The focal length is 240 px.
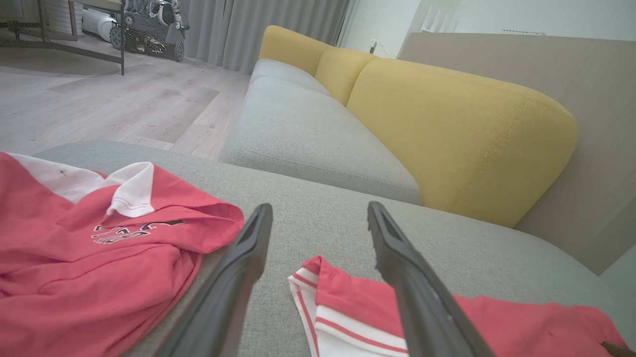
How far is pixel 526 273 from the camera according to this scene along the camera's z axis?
36.9 cm

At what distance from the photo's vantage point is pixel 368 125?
1.206 m

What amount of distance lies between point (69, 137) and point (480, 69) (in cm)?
169.4

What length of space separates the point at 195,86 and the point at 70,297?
2.290m

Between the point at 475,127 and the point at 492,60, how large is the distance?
1.957ft

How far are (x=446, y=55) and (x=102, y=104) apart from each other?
5.909 ft

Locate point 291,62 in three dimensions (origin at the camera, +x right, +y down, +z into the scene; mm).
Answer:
(-278, -1333, 2535)

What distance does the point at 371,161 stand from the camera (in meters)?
0.674

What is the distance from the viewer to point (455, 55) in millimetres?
1186

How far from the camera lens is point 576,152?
2.166 feet

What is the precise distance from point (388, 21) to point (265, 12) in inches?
71.99

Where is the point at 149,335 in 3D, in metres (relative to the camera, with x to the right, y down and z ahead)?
(-0.111, 0.096, 0.154)

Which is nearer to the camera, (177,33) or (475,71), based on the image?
(475,71)

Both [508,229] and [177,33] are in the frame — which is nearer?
[508,229]

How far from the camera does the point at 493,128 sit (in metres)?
0.598

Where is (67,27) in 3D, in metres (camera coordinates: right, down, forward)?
(-2.261, -1.467, 2.018)

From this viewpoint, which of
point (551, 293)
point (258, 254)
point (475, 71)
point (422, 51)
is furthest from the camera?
point (422, 51)

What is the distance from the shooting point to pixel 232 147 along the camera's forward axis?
1.899 ft

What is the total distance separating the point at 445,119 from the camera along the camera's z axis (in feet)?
2.423

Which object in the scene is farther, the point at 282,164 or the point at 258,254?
the point at 282,164

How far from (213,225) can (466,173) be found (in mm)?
656

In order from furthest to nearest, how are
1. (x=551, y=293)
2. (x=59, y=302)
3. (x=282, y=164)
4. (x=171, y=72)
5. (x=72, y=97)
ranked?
1. (x=171, y=72)
2. (x=72, y=97)
3. (x=282, y=164)
4. (x=551, y=293)
5. (x=59, y=302)

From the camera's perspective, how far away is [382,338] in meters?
0.189
